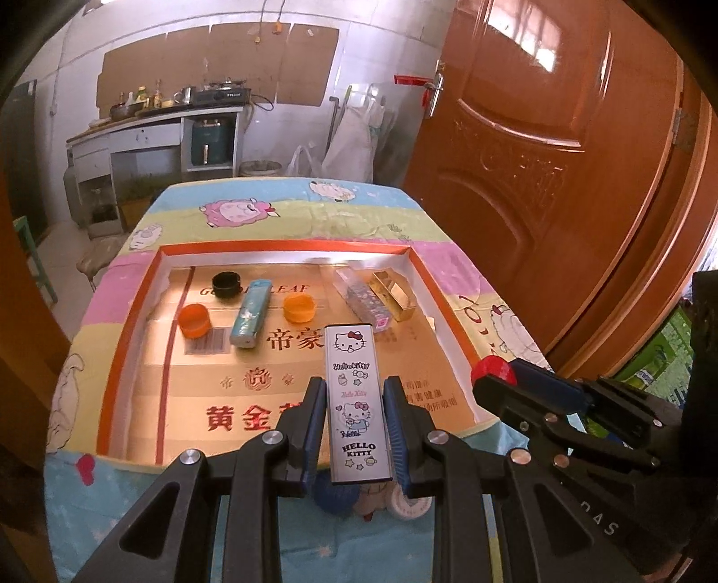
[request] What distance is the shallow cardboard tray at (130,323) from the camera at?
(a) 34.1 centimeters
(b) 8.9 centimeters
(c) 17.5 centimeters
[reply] (c)
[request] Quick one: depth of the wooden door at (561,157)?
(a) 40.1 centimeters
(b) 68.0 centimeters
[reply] (a)
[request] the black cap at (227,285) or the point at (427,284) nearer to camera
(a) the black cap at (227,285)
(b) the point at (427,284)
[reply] (a)
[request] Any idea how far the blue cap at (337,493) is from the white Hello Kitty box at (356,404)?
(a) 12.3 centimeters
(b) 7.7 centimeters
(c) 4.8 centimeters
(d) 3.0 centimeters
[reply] (b)
